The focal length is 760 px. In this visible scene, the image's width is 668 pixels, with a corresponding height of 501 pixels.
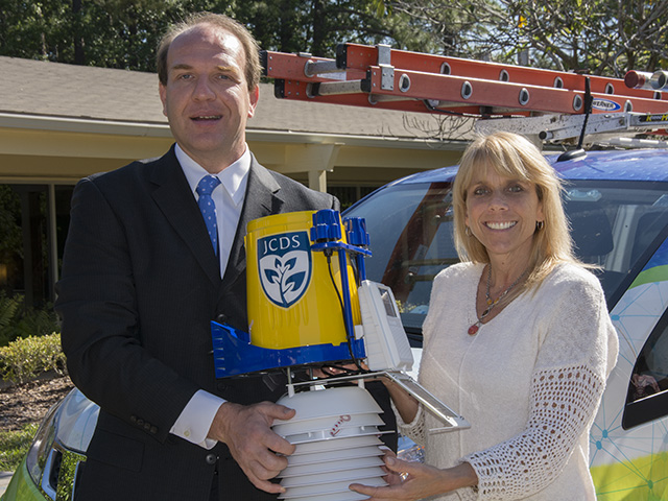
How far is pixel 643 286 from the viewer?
2.62 meters

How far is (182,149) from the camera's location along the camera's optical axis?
7.55ft

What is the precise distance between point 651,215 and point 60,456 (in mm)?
2398

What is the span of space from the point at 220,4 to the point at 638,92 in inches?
812

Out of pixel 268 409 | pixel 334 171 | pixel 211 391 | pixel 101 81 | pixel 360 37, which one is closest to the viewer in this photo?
pixel 268 409

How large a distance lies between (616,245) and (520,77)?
5.45ft

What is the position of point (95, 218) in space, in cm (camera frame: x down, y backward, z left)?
(-9, -205, 65)

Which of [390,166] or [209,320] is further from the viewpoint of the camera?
[390,166]

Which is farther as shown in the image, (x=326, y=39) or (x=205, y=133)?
(x=326, y=39)

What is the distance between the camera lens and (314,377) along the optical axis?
2002 mm

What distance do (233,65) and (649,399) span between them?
1.71 m

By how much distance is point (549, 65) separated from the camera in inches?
705

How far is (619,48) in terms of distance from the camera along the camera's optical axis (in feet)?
38.0

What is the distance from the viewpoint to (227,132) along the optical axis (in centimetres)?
224

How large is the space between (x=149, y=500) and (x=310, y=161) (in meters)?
9.46

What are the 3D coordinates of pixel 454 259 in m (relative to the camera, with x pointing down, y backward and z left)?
(0.04, -3.47, -0.55)

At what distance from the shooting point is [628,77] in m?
4.51

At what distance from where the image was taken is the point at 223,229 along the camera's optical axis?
2.23 m

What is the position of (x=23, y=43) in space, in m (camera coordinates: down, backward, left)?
(-6.24, -22.89, 9.36)

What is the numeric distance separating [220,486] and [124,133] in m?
7.96

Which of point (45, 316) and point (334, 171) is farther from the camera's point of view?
point (334, 171)

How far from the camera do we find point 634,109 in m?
4.53

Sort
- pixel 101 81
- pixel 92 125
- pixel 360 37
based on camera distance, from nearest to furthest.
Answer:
pixel 92 125 < pixel 101 81 < pixel 360 37
